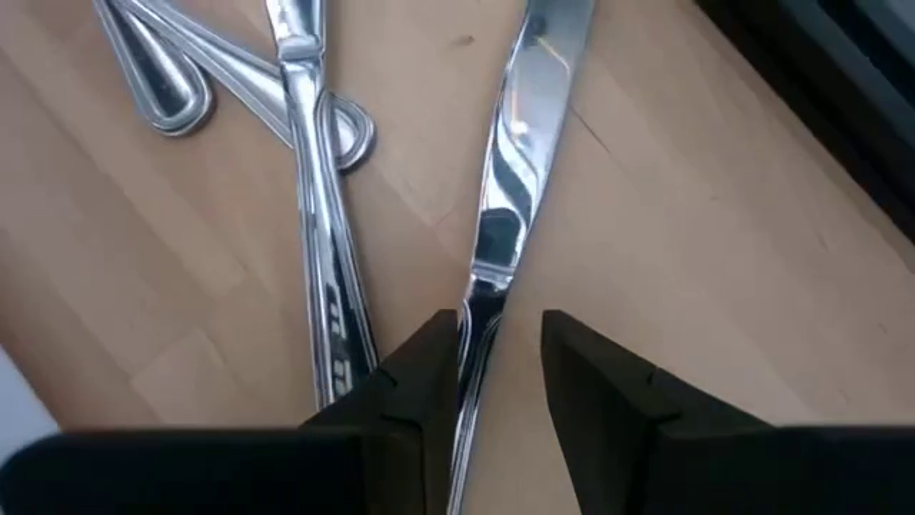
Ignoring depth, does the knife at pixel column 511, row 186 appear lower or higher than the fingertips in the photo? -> higher
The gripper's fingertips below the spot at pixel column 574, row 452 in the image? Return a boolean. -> false
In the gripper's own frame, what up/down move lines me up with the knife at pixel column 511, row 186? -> 1.1 inches up
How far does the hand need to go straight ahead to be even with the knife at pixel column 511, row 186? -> around 1.3 inches
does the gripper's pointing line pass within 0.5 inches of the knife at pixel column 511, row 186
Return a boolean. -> false
